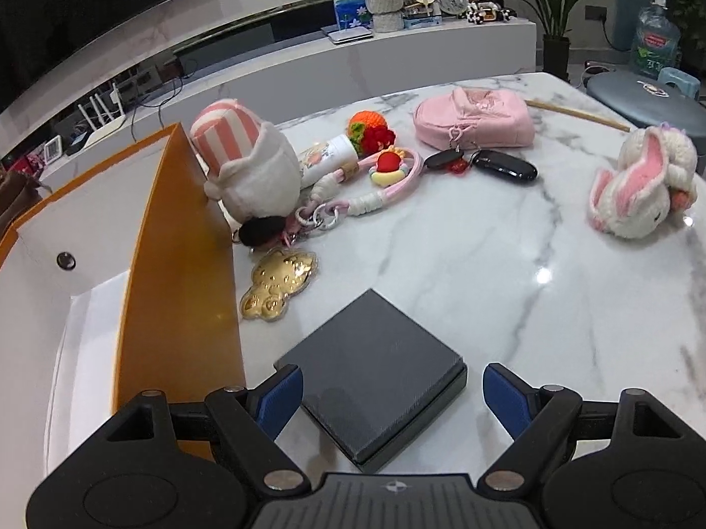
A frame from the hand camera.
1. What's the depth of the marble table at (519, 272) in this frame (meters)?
I'd estimate 0.248 m.
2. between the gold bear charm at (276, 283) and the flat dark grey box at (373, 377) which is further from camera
That would be the gold bear charm.
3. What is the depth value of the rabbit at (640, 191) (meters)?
The depth is 0.214 m.
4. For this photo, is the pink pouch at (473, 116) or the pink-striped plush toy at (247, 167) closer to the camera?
Going with the pink-striped plush toy.
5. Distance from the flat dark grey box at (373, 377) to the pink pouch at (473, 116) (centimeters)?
They're about 27.2 cm apart.
